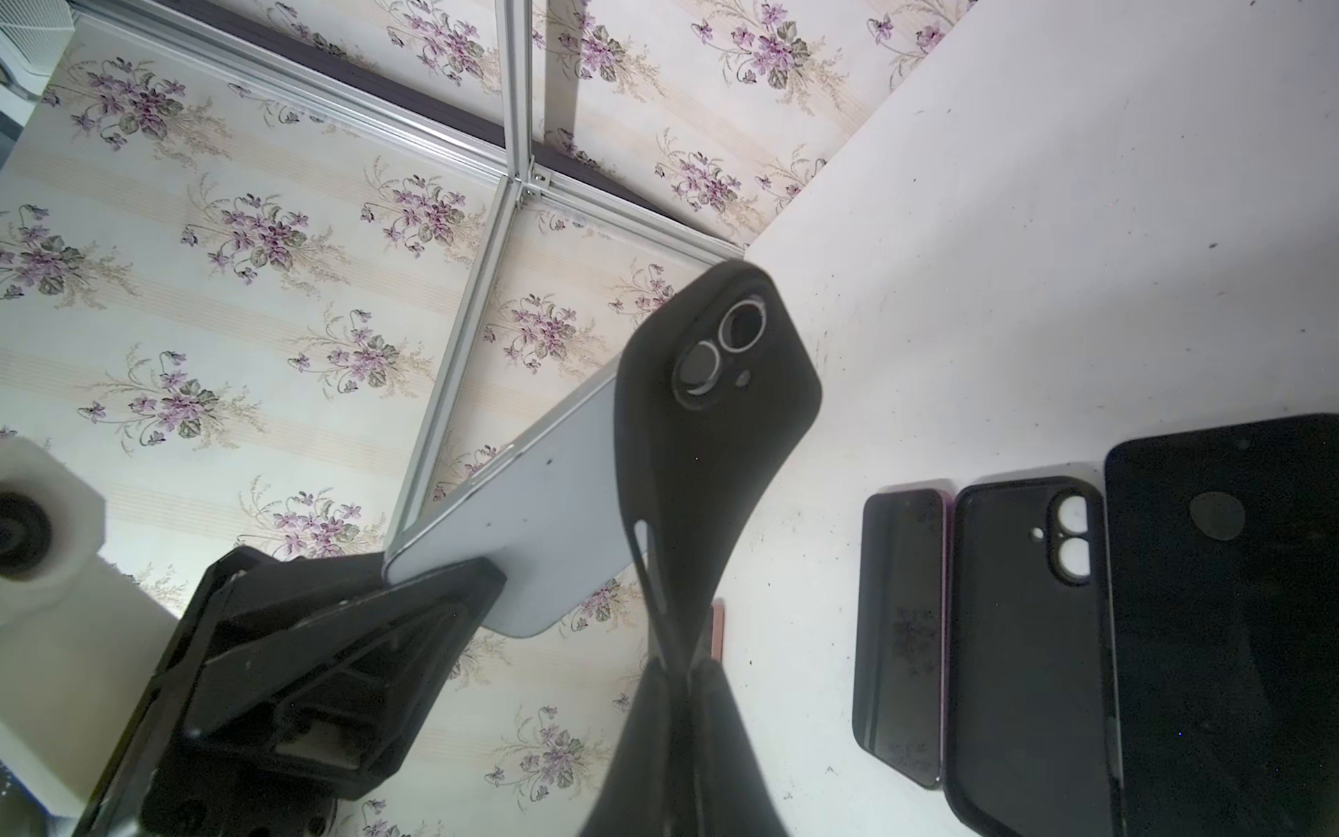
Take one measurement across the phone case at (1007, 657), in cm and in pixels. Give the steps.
Physical size ≈ 7.1 cm
Edge pixels: (948, 657), (1107, 657)
Size in the image = 1107 - 948 = 159 px
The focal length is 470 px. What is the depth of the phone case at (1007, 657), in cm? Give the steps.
Depth = focal length · physical size / size in the image = 470 · 7.1 / 159 = 21.0 cm
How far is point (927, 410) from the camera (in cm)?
31.4
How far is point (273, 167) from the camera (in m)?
0.66
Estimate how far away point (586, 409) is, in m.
0.14
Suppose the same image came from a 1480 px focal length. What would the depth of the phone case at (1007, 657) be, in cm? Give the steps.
Depth = focal length · physical size / size in the image = 1480 · 7.1 / 159 = 66.1 cm
